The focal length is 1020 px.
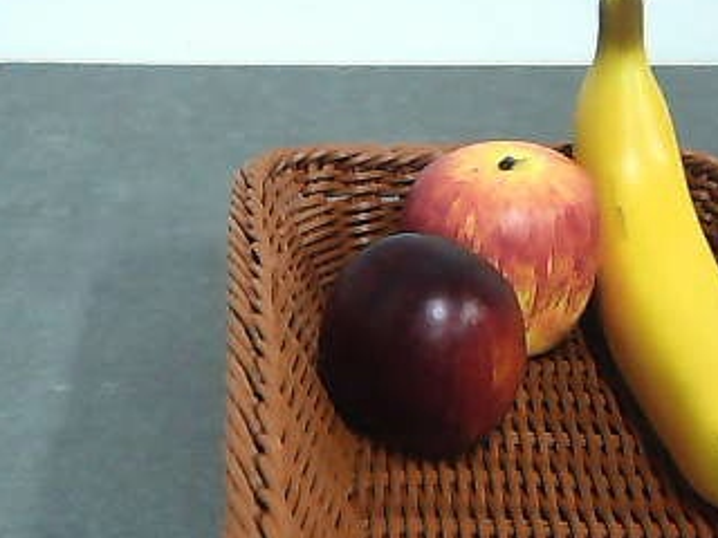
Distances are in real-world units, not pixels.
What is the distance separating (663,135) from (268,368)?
0.188m

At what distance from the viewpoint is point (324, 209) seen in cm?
40.3

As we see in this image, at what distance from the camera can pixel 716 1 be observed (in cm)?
73.3

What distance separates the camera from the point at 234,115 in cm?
62.9

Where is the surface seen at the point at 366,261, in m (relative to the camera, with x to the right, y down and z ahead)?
(0.002, -0.002, 0.317)

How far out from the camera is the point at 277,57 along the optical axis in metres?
0.708

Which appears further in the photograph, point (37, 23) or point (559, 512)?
point (37, 23)

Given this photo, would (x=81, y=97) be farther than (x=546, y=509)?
Yes

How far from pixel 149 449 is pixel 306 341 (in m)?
0.063

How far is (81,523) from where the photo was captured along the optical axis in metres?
0.293

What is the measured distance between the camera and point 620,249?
36.2 centimetres

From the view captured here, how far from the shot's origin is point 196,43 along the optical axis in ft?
2.285

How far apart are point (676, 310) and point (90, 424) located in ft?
0.638

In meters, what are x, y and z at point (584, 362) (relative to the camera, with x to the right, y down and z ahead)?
(0.080, 0.034, 0.373)

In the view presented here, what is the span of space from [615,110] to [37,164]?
1.014ft

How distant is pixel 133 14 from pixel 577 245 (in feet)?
1.417

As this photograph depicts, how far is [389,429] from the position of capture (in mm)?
314

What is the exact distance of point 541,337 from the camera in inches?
13.97

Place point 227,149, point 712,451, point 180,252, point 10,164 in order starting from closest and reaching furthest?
point 712,451 < point 180,252 < point 10,164 < point 227,149

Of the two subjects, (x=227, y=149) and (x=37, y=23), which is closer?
(x=227, y=149)

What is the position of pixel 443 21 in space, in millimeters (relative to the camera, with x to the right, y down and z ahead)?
(55, -165, 713)

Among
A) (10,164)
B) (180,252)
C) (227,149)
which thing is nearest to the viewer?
(180,252)

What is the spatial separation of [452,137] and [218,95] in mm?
158
